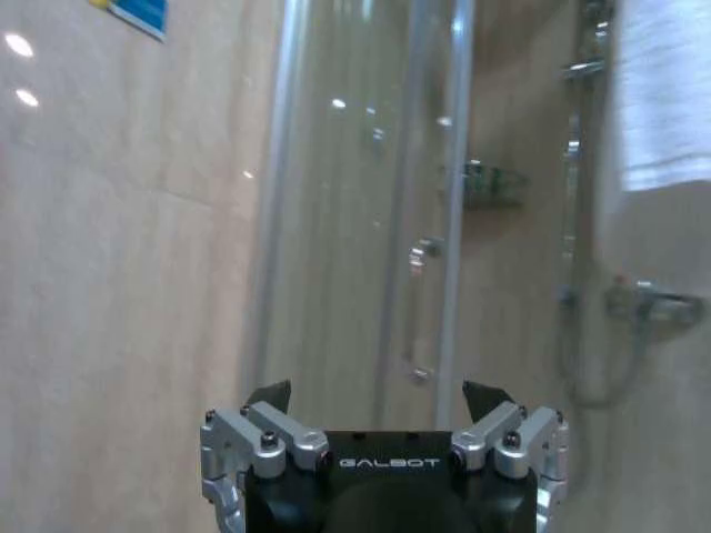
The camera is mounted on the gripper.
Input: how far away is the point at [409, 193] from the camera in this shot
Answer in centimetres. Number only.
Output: 55.0
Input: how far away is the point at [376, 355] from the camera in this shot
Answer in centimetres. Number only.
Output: 56.2
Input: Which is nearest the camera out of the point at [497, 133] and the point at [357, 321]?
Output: point at [357, 321]
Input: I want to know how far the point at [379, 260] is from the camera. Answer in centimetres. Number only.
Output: 57.7
